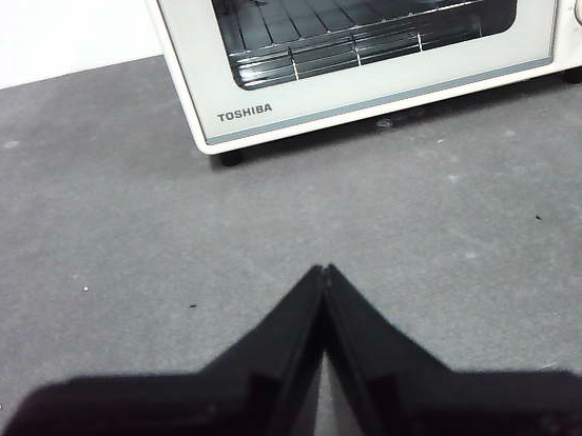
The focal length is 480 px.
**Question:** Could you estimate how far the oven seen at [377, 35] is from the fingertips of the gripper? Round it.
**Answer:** ~27 centimeters

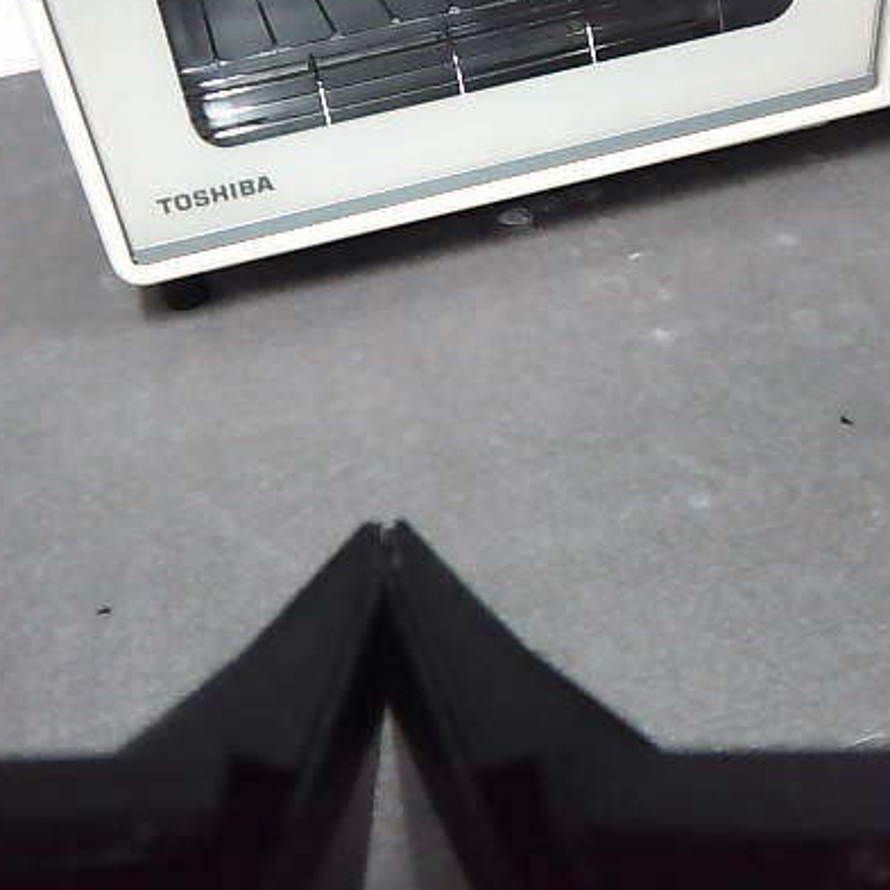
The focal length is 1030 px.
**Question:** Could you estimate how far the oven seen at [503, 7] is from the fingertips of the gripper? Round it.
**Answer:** ~27 centimeters

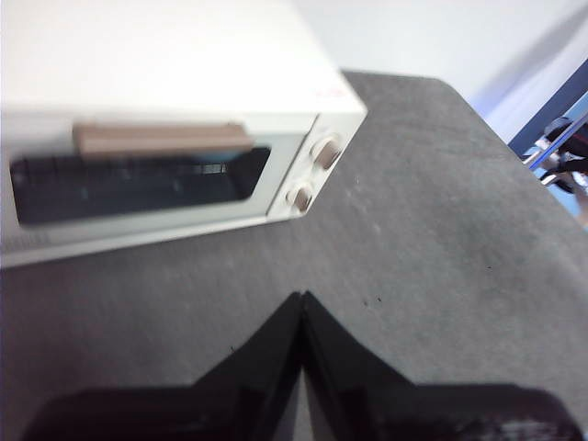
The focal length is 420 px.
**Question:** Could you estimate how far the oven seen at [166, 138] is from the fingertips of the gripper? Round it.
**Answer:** ~24 centimeters

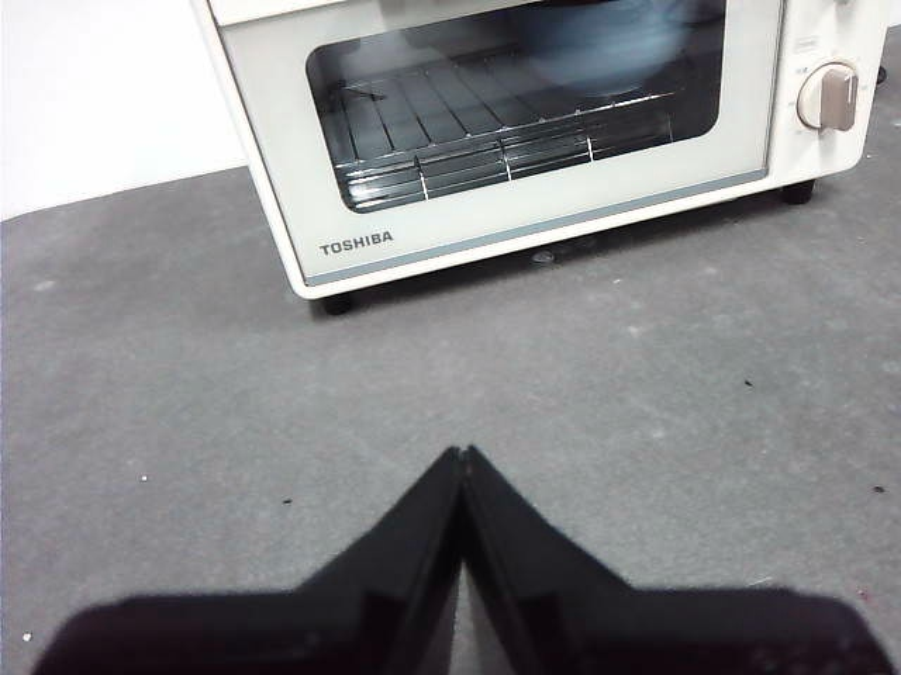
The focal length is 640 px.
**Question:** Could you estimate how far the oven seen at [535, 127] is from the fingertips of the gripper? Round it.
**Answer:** ~27 centimeters

